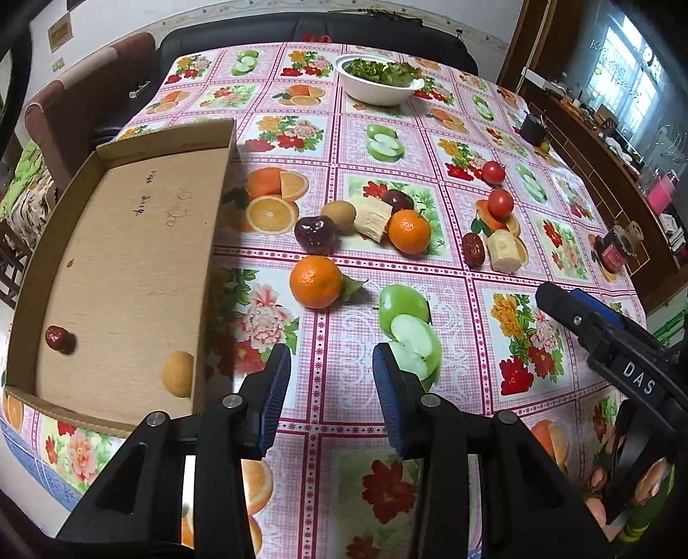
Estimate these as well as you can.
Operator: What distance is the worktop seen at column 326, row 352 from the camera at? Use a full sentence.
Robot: From the lens, the worktop seen at column 326, row 352 is about 168 mm away.
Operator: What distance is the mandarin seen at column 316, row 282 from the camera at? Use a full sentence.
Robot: From the lens, the mandarin seen at column 316, row 282 is about 161 mm away.
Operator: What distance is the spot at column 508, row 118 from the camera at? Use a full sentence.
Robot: From the lens, the spot at column 508, row 118 is about 413 mm away.
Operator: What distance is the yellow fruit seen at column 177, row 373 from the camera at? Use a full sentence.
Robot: From the lens, the yellow fruit seen at column 177, row 373 is about 127 mm away.
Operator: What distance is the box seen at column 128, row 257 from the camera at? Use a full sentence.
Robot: From the lens, the box seen at column 128, row 257 is about 179 mm away.
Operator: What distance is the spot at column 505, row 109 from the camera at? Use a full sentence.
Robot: From the lens, the spot at column 505, row 109 is about 419 mm away.
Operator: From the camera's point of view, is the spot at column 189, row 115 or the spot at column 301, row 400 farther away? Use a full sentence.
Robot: In this photo, of the spot at column 301, row 400 and the spot at column 189, row 115, the more distant one is the spot at column 189, row 115.
